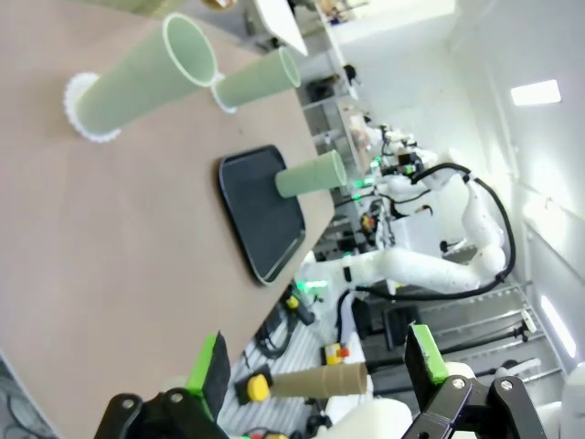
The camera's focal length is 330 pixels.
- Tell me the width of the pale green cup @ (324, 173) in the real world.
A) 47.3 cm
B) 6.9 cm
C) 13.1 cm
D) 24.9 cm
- B
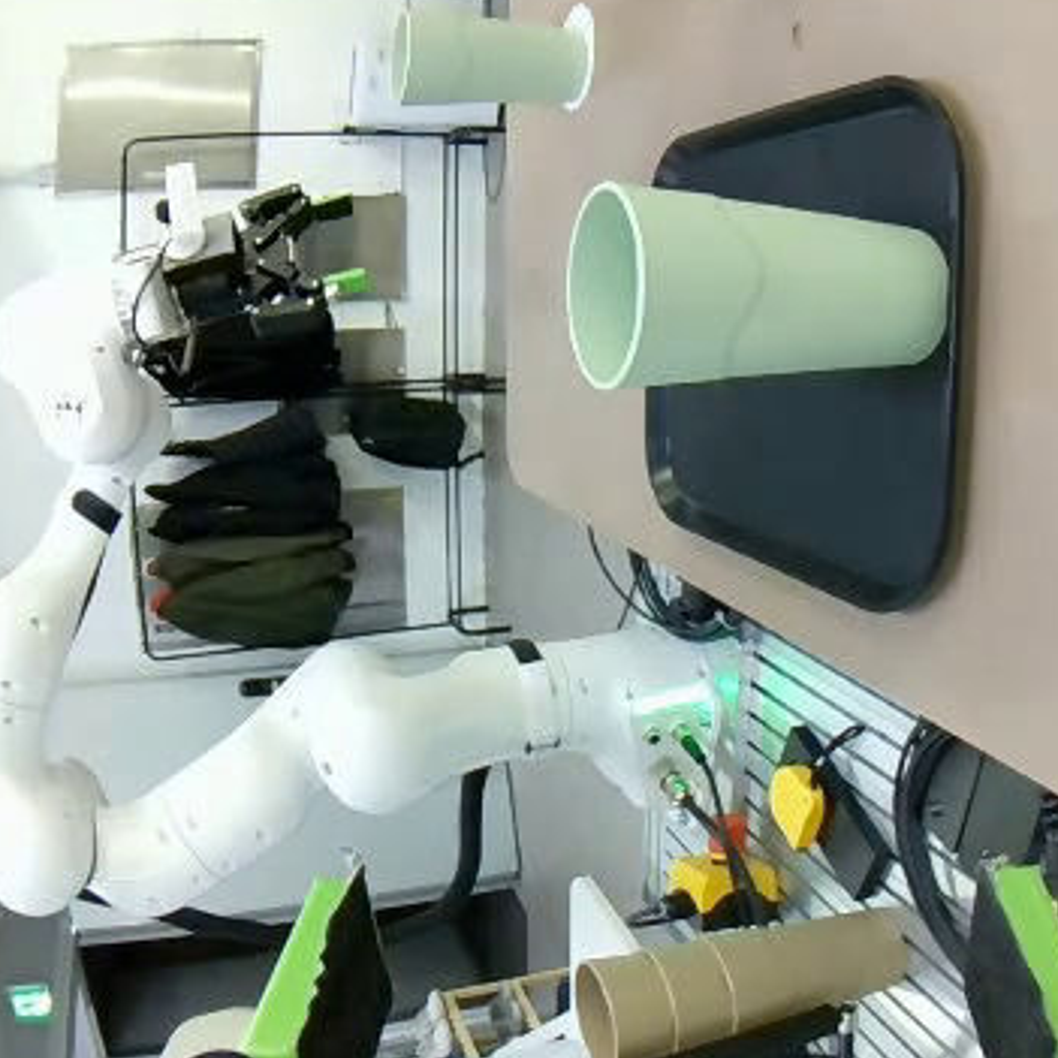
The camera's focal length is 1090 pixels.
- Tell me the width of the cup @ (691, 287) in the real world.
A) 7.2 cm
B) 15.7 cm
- A
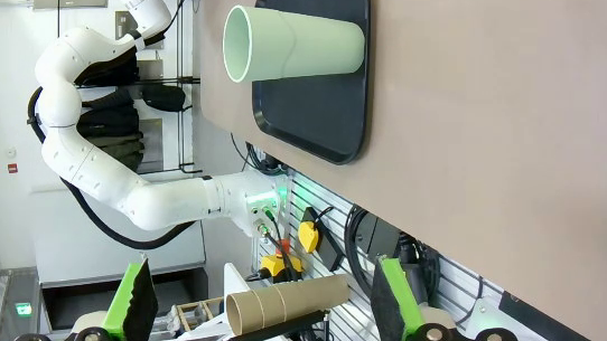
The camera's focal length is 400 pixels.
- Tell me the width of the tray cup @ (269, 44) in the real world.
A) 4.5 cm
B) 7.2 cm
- B
